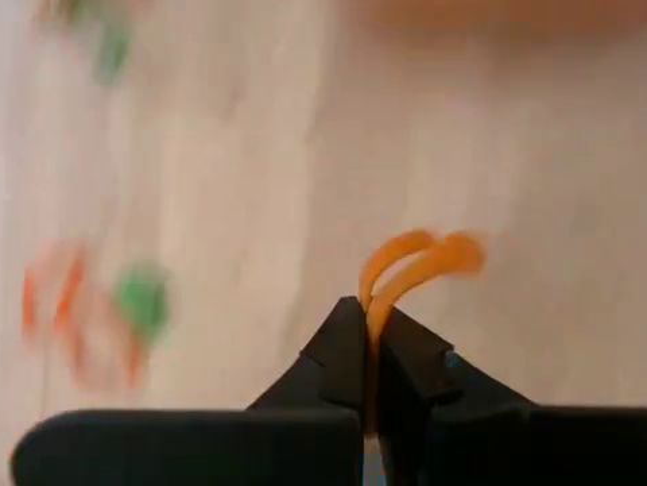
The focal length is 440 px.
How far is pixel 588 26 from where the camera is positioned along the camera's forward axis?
17.2cm

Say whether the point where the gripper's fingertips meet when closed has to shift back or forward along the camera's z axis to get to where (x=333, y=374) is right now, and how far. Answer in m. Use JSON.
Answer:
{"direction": "back", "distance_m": 0.044}

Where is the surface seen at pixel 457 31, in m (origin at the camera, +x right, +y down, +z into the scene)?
(0.058, -0.092, 0.190)

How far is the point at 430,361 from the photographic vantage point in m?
0.071

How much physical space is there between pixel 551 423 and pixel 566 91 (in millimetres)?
179

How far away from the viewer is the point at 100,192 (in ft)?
0.886

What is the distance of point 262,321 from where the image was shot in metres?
0.229

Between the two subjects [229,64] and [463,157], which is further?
[229,64]

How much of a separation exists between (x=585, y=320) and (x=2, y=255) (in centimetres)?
36.1

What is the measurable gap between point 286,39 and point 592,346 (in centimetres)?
19.7

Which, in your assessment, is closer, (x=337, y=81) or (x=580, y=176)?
(x=580, y=176)

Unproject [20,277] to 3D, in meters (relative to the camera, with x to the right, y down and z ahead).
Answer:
(-0.211, 0.024, 0.300)

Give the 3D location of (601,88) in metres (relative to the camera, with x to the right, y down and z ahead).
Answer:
(0.109, -0.060, 0.171)

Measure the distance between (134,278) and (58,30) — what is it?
0.560ft

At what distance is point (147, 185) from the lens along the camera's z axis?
0.840ft

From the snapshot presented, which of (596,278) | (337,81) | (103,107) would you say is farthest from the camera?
(103,107)

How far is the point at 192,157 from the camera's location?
0.800 feet

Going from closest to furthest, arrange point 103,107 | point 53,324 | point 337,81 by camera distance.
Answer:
point 337,81, point 103,107, point 53,324

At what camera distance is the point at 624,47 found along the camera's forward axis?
16.8 centimetres

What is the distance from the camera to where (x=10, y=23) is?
29.7 cm

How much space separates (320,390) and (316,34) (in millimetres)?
197

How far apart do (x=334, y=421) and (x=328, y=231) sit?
182mm

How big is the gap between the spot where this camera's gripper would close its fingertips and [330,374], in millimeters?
44

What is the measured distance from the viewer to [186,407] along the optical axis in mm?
249

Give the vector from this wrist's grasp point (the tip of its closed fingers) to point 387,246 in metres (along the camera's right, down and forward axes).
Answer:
(0.020, -0.018, 0.092)

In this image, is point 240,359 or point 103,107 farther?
point 103,107

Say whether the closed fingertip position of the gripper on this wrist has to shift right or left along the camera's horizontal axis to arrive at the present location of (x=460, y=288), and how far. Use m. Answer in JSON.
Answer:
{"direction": "right", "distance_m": 0.051}
